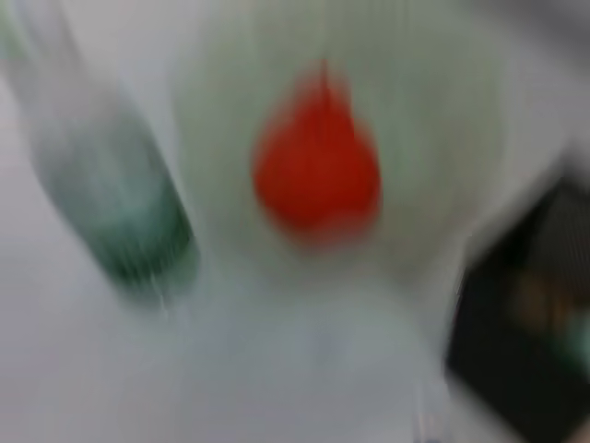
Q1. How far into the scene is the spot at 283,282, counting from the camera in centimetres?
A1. 37 centimetres.

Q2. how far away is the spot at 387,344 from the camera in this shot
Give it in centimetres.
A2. 34 centimetres.

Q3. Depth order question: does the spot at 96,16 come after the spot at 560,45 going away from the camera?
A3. Yes.

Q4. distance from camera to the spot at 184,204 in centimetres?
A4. 41 centimetres.

